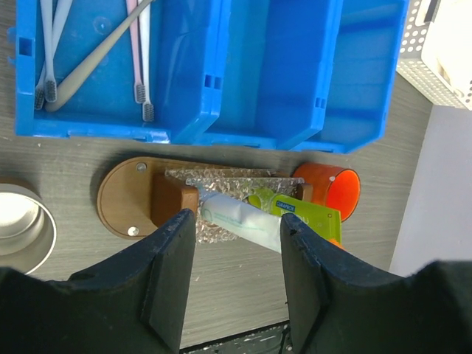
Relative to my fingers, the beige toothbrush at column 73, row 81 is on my left.
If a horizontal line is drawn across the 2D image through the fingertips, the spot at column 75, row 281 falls below it.
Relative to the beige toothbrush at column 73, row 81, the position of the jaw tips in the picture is lower.
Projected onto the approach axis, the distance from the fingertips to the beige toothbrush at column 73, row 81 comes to 8 in.
